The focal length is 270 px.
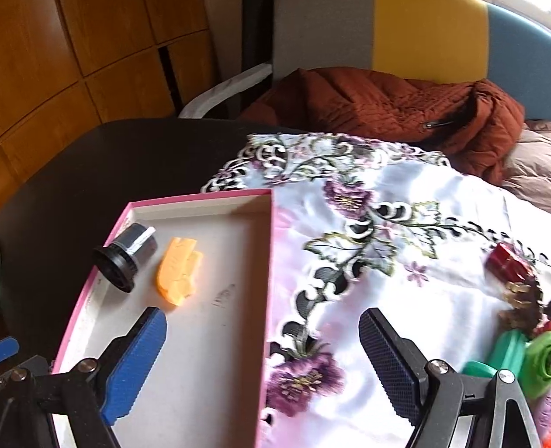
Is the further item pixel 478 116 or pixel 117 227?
pixel 478 116

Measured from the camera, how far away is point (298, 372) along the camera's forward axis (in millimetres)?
183

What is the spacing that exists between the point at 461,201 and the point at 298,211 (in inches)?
8.65

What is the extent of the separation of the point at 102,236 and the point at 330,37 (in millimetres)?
865

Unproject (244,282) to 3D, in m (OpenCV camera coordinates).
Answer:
(-0.028, 0.053, 0.240)

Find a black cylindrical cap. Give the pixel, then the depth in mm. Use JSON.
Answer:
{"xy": [124, 258], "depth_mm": 223}

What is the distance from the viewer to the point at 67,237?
324 mm

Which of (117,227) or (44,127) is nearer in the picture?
(117,227)

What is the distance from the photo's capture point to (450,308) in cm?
19.9

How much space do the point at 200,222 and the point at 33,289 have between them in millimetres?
277

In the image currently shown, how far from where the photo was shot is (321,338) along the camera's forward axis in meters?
0.202

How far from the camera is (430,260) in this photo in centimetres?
23.5

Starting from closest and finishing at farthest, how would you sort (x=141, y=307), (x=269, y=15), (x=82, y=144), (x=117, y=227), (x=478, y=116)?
(x=141, y=307) < (x=117, y=227) < (x=478, y=116) < (x=82, y=144) < (x=269, y=15)

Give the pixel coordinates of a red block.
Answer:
(504,264)

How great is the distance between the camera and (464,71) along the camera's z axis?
559 mm

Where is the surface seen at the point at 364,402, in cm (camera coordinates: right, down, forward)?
(6.7, 12.8, 15.6)

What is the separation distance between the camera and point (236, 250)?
0.876 feet

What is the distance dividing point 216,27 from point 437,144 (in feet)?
4.081

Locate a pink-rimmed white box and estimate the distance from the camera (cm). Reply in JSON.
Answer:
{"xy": [269, 279], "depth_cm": 20.5}

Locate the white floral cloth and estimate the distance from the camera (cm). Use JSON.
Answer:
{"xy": [395, 235], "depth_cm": 26.1}

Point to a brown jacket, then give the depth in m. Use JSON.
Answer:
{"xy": [386, 113], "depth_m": 0.541}

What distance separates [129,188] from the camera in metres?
0.385
